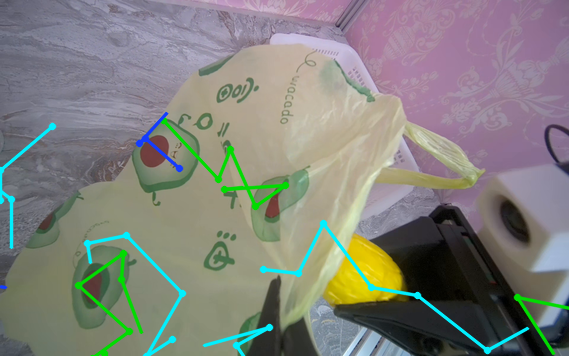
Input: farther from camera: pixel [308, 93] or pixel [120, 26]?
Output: Pixel [120, 26]
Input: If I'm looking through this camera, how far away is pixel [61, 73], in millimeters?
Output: Around 282 millimeters
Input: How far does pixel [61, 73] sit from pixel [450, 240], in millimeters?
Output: Around 486 millimeters
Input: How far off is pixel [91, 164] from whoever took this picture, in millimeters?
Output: Around 263 millimeters
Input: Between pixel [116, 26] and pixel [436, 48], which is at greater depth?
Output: Pixel [436, 48]
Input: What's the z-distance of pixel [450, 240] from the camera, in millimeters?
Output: Around 140 millimeters
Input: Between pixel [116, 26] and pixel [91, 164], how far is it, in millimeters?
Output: Around 242 millimeters
